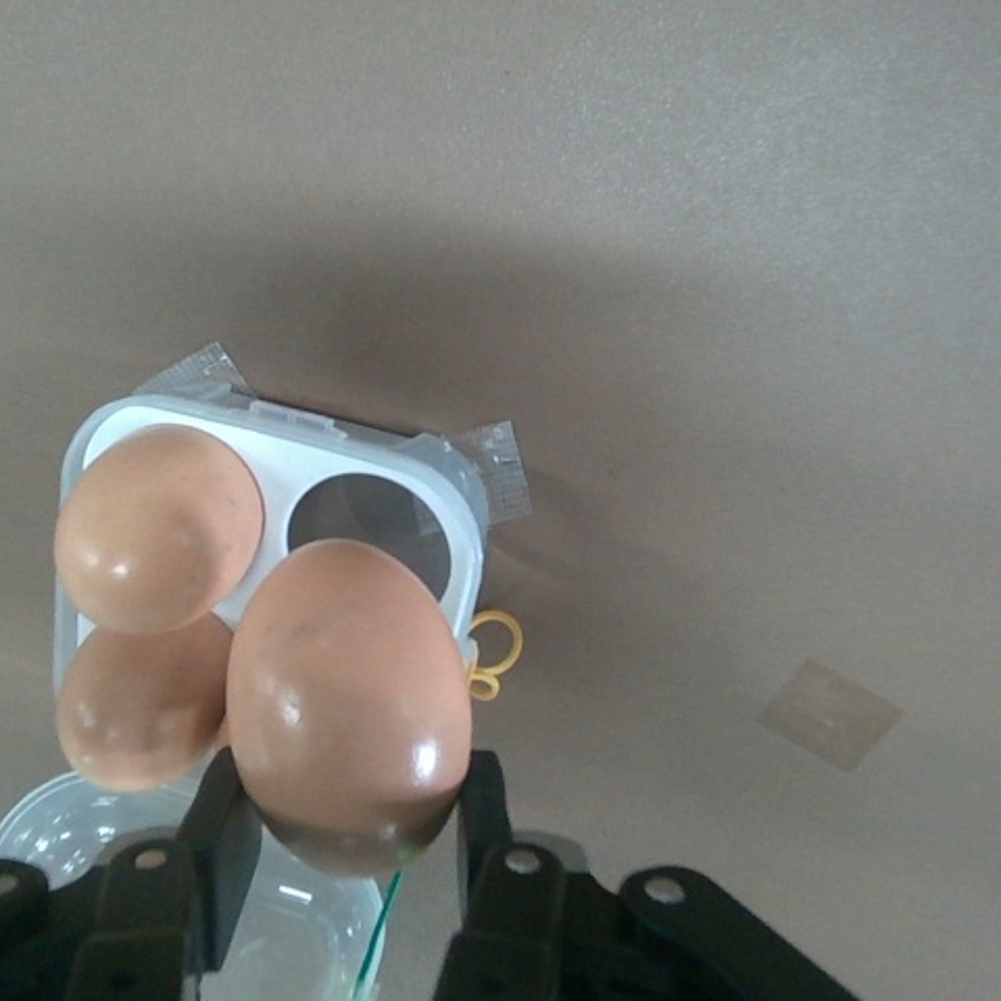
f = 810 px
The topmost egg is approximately 4.8 cm in width.
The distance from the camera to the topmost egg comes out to 16.9 cm.
